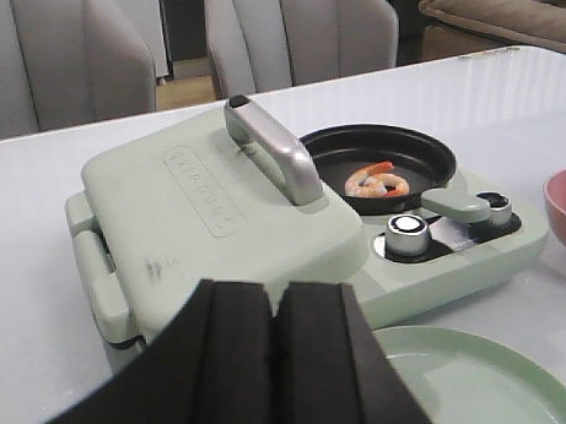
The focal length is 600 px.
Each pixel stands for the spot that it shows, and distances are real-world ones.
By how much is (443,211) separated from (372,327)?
0.106m

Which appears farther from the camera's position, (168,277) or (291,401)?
(168,277)

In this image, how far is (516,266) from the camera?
0.496m

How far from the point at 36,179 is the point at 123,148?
9.97 inches

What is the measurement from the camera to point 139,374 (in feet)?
0.269

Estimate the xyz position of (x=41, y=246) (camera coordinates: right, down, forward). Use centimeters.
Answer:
(-24.4, 3.5, 61.4)

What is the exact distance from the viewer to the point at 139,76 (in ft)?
4.040

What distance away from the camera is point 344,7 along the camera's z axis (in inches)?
56.99

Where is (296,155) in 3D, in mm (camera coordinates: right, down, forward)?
(9, -40, 424)

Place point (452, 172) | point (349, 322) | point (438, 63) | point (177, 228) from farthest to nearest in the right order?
point (438, 63) > point (452, 172) > point (177, 228) > point (349, 322)

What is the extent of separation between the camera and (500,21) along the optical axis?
171.4 centimetres

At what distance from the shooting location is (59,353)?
1.583 ft

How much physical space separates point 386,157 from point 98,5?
33.70 inches

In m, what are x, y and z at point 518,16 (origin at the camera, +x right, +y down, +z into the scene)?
(0.651, -0.541, 1.677)

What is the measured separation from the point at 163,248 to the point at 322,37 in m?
1.151

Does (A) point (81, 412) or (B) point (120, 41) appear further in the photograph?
(B) point (120, 41)

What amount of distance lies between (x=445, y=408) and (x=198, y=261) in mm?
192

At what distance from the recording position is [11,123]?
1.258m

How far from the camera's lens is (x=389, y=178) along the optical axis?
0.577 metres

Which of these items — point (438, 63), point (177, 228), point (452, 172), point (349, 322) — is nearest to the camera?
point (349, 322)

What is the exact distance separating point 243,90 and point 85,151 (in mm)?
609

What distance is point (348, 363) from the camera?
9.0 centimetres

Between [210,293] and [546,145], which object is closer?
[210,293]
